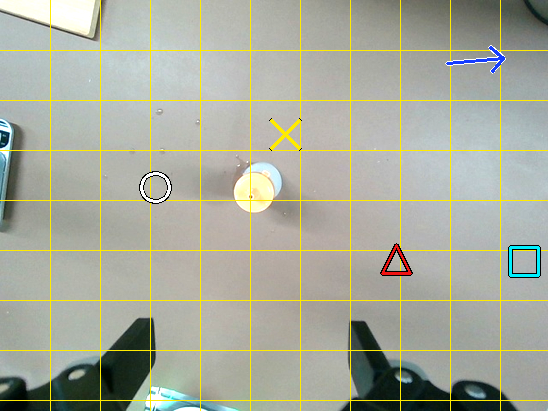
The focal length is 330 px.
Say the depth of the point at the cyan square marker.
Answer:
roughly 0.612 metres
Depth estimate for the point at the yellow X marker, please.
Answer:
roughly 0.581 metres
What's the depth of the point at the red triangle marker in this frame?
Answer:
roughly 0.616 metres
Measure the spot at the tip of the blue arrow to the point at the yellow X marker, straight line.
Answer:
roughly 0.388 metres
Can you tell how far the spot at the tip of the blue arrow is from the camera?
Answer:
roughly 0.554 metres
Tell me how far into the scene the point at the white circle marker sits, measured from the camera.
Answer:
roughly 0.601 metres
